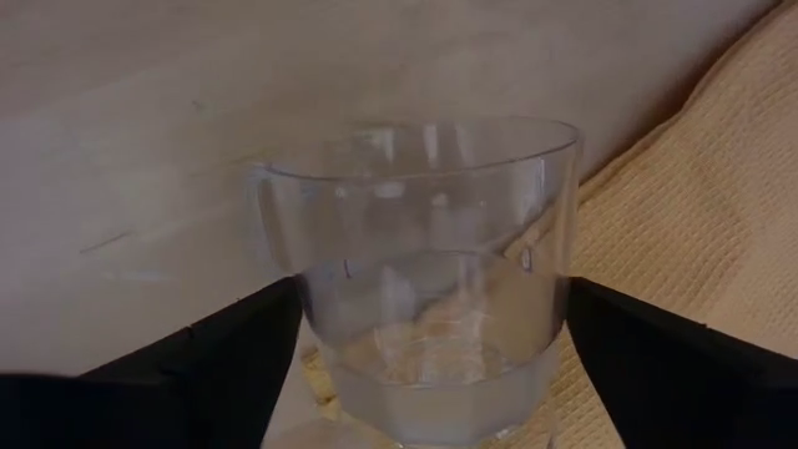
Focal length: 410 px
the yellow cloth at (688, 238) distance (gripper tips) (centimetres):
10
